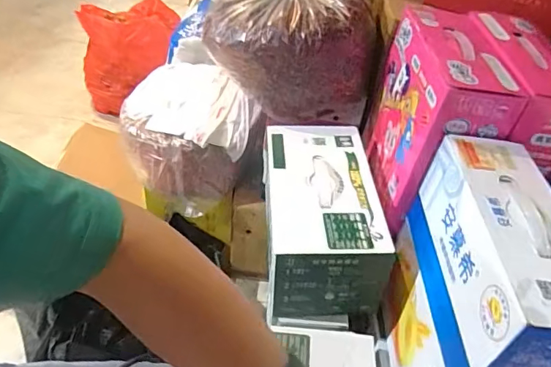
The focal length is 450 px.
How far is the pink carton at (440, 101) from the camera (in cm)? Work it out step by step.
Endpoints: (385, 215), (526, 92)
True size ≈ 29.2 cm
Apparent size = √((526 − 385)² + (215 − 92)²) = 187 px
Distance = focal length × true size ÷ apparent size = 450 × 29.2 ÷ 187 = 70.3 cm
